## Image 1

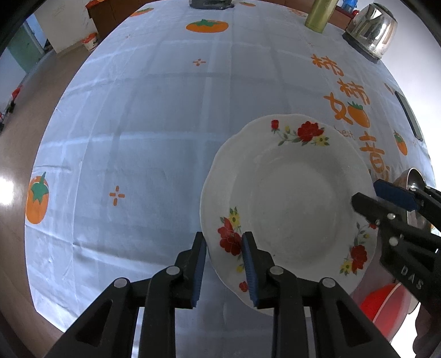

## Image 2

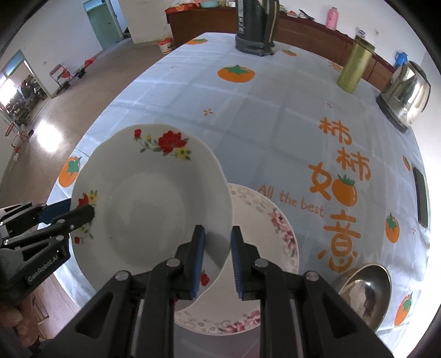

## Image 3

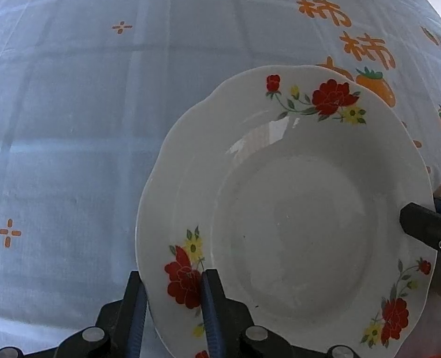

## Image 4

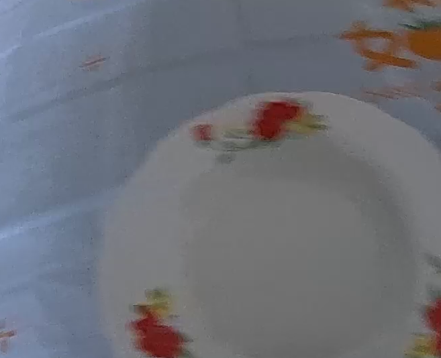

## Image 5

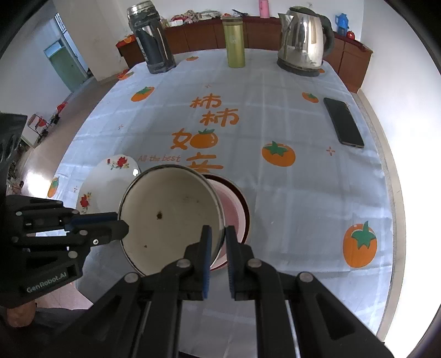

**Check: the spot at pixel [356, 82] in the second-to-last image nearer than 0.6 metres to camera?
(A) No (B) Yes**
B

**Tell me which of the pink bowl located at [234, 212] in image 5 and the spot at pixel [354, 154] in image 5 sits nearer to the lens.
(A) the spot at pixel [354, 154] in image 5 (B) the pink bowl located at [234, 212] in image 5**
B

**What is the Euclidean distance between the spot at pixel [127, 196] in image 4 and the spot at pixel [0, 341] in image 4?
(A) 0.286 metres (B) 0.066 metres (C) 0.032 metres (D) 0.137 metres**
D

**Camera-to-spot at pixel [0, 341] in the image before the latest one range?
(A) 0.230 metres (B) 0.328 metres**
A

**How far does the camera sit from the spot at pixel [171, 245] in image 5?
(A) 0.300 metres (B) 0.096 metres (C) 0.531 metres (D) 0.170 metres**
D

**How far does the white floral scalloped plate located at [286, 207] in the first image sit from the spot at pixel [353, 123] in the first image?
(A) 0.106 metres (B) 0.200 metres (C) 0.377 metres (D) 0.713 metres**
B

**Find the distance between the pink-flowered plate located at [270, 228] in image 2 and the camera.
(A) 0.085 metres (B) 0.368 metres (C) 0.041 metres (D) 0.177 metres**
D

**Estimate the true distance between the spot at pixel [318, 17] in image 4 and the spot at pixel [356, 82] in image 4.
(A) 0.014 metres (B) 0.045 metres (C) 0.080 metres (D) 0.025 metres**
C

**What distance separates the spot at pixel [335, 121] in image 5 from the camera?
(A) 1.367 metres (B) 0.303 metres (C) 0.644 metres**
B

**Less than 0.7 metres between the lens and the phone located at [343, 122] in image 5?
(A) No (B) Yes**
B

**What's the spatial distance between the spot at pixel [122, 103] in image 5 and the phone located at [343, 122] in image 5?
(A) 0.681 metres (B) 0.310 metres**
A

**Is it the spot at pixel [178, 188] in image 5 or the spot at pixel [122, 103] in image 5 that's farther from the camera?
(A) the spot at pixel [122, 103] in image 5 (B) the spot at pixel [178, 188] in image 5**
A

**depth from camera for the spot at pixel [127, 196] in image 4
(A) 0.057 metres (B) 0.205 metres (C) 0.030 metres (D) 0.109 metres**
B

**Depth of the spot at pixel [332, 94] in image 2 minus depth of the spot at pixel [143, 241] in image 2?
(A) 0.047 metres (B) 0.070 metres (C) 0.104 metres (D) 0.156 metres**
D

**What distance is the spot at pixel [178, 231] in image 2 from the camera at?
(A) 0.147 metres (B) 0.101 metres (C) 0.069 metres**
A

